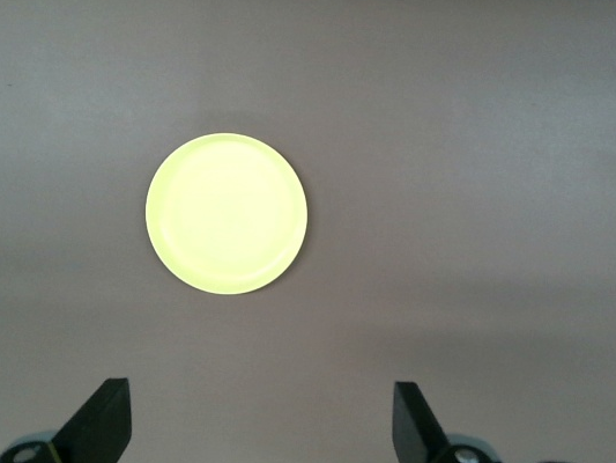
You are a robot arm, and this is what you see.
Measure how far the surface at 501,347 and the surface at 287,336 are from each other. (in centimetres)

around 26.3 centimetres

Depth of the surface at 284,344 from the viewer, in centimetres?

around 55.0 centimetres

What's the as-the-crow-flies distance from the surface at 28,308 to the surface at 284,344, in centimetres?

around 32.0 centimetres

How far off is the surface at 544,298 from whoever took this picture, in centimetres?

around 54.7 centimetres

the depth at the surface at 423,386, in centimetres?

around 55.8 centimetres

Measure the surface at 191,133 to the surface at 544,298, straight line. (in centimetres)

around 46.7 centimetres

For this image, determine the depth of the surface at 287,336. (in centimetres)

around 54.9 centimetres

